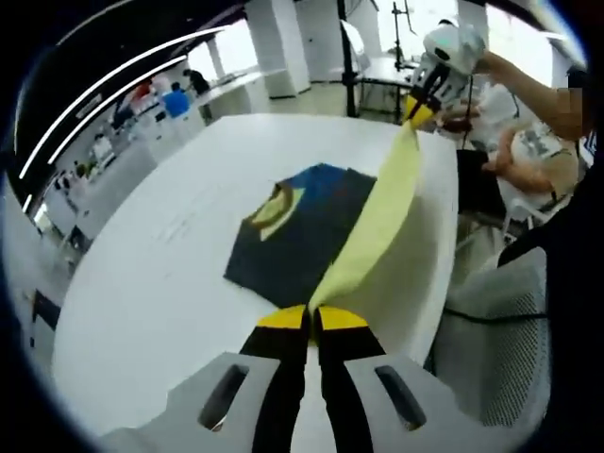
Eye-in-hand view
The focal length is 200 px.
The Euclidean distance from point (328, 67) to the round white table at (160, 283) measures 5.067 m.
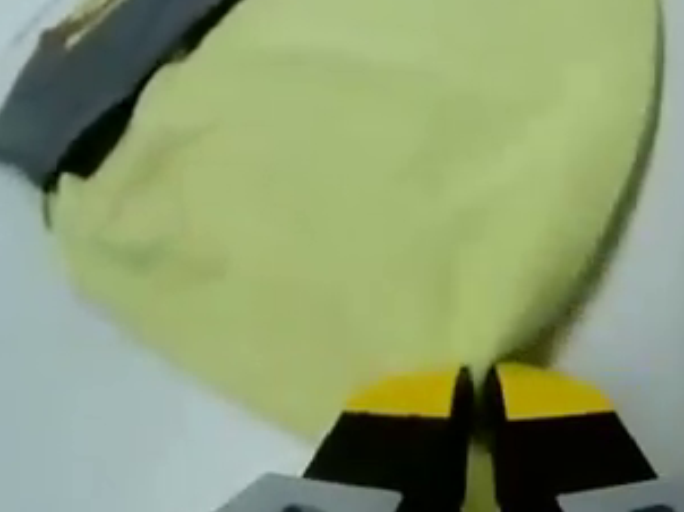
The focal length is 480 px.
The Euclidean distance from the pale yellow garment at (388, 128) to point (288, 180) measures 0.044 m.
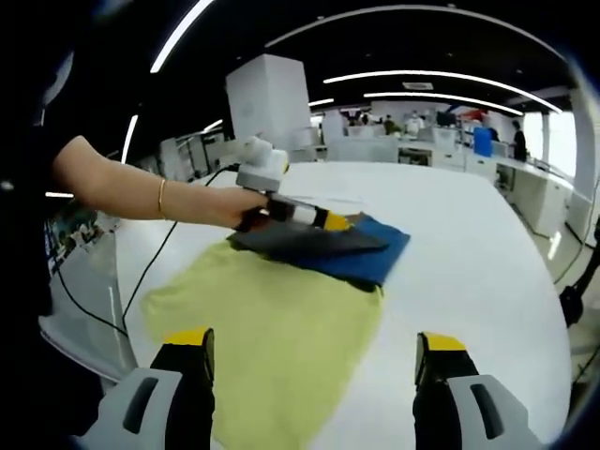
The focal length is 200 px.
The Euclidean distance from point (210, 164) to point (357, 235) measures 5.857 m.
